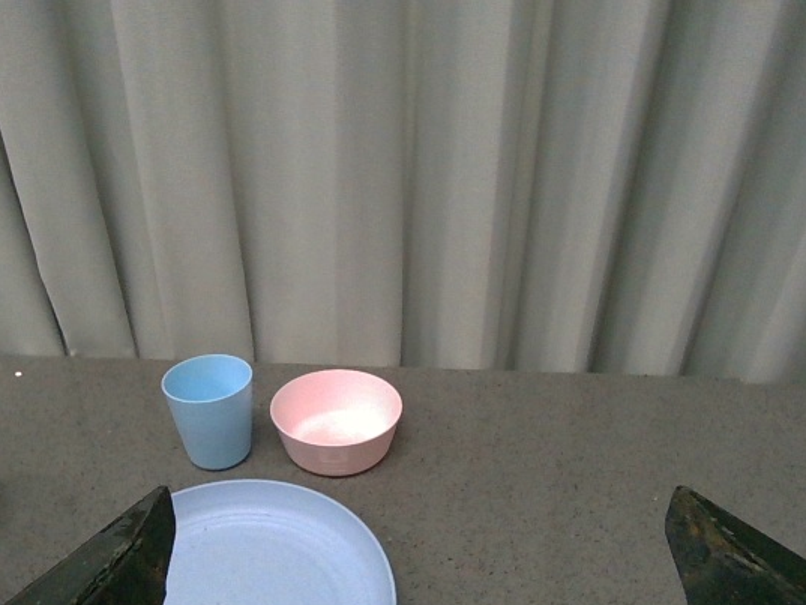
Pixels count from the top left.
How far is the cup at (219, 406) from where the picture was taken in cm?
49

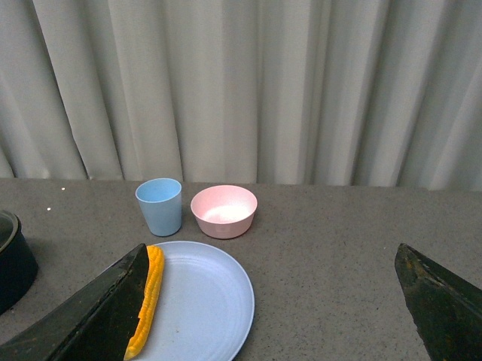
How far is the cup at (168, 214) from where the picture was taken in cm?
50

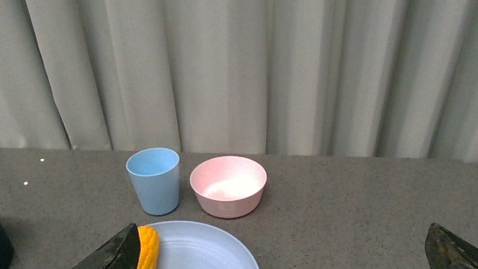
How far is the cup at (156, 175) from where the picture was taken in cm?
48

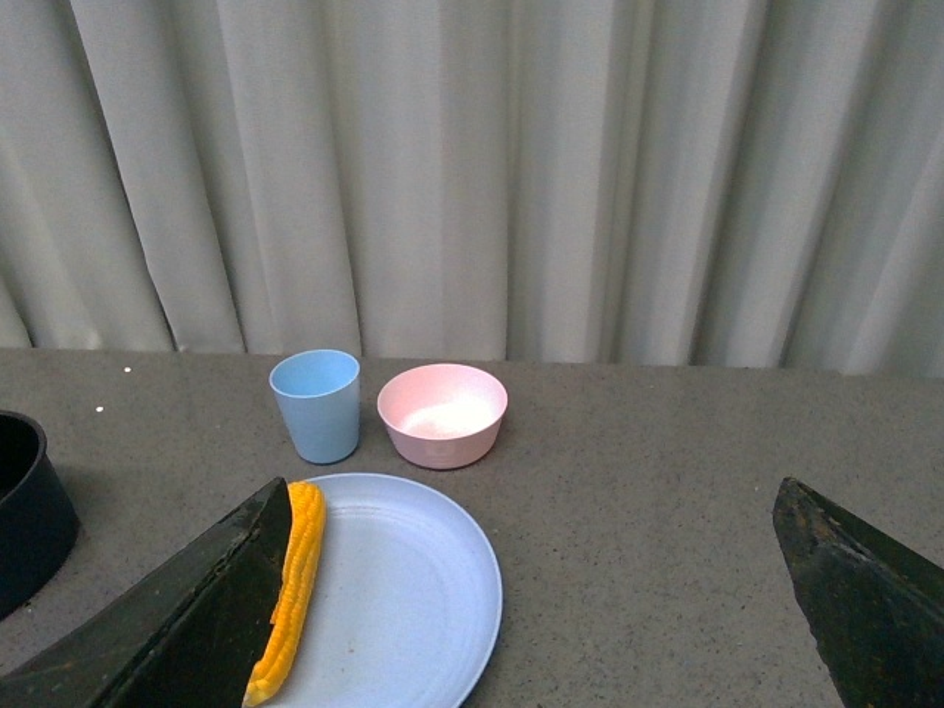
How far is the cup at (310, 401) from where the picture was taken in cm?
48

